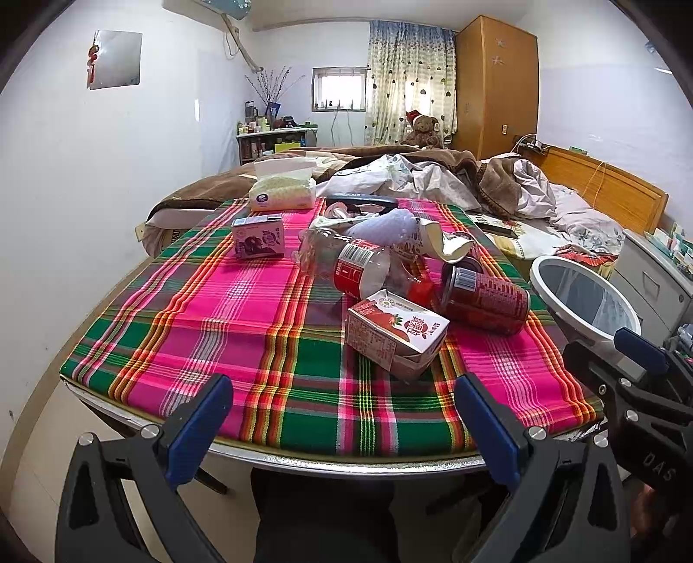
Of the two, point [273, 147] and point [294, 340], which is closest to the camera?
point [294, 340]
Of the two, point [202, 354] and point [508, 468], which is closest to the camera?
point [508, 468]
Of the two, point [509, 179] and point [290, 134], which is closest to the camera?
point [509, 179]
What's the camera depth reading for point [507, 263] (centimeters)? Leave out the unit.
35.8
